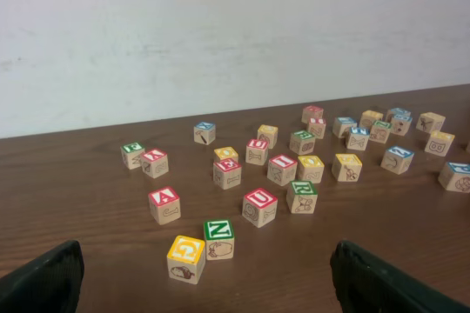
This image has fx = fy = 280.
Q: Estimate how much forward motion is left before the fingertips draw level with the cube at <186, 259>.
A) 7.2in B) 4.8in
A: B) 4.8in
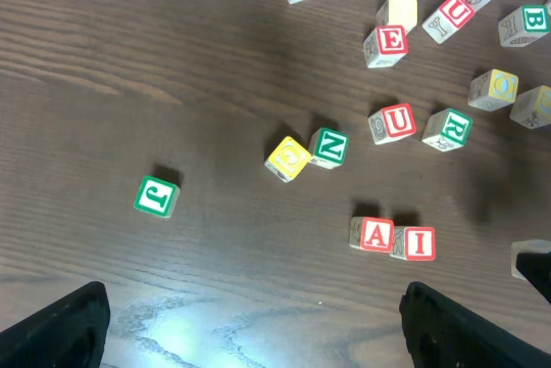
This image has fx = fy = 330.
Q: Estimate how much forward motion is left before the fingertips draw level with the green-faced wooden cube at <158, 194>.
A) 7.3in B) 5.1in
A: A) 7.3in
